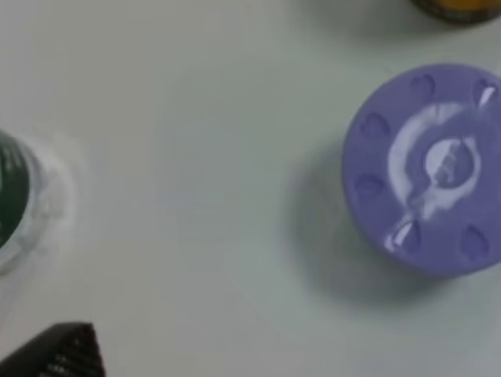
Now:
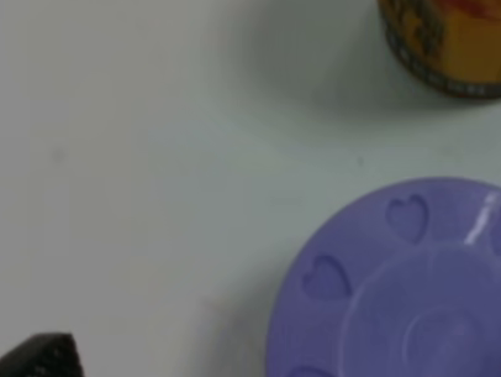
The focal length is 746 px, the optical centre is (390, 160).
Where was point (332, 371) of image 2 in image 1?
[382, 175]
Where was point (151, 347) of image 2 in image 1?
[257, 194]
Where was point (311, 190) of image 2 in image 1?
[354, 90]
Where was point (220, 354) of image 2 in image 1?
[302, 196]
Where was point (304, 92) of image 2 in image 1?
[345, 24]
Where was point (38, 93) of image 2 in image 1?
[164, 34]
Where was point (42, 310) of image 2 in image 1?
[183, 175]
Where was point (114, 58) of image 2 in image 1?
[212, 8]
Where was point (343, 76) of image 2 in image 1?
[372, 12]
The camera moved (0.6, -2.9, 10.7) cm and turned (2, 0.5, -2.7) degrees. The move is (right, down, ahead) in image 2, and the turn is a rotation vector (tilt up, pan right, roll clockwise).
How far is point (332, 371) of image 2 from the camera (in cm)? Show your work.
In image 1: (382, 175)
Lens distortion: small
Corrected for the turn = (382, 175) rotated by (-2, -0.5, 2.7) degrees = (374, 201)
Disparity in y = 201 - 371 = -170 px
Pixels from centre = 201 - 160 = 41 px
Depth = (focal length * move down - pixels from centre * move ahead) / disparity = (746 * (-2.9) - 41 * 10.7) / (-170) = (-2163.4 - 438.7) / (-170) = -2602.1 / (-170) = 15.3 cm
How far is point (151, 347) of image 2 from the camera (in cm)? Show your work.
In image 1: (257, 194)
Lens distortion: small
Corrected for the turn = (257, 194) rotated by (-2, -0.5, 2.7) degrees = (248, 214)
Disparity in y = 214 - 347 = -133 px
Pixels from centre = 214 - 160 = 54 px
Depth = (focal length * move down - pixels from centre * move ahead) / disparity = (746 * (-2.9) - 54 * 10.7) / (-133) = (-2163.4 - 577.8) / (-133) = -2741.2 / (-133) = 20.6 cm
